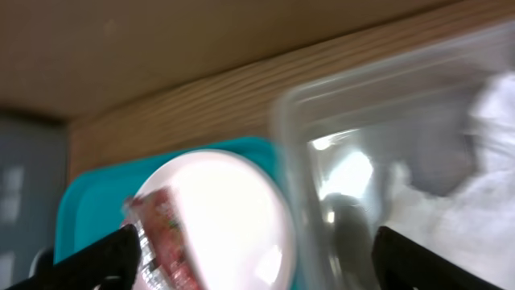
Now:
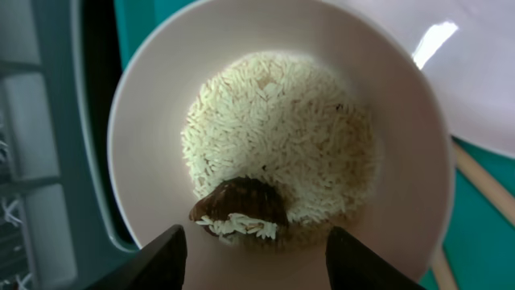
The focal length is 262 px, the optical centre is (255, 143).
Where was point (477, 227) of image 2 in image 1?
out of view
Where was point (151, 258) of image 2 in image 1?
on the gripper
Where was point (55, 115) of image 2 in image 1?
out of view
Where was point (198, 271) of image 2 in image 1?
out of view
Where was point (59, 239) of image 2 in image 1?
out of view
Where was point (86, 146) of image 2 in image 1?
out of view
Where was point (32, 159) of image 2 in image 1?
out of view
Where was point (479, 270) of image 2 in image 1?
out of view
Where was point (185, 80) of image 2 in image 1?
out of view
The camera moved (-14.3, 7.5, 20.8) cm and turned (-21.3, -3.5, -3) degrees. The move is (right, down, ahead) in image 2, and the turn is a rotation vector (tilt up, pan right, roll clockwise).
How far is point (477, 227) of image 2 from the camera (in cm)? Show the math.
Same point in image 1: out of view, so can't triangulate
Estimated depth ≈ 10.9 cm
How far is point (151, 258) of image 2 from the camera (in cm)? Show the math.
Same point in image 1: it moves with the camera, so can't triangulate
Estimated depth ≈ 6.8 cm
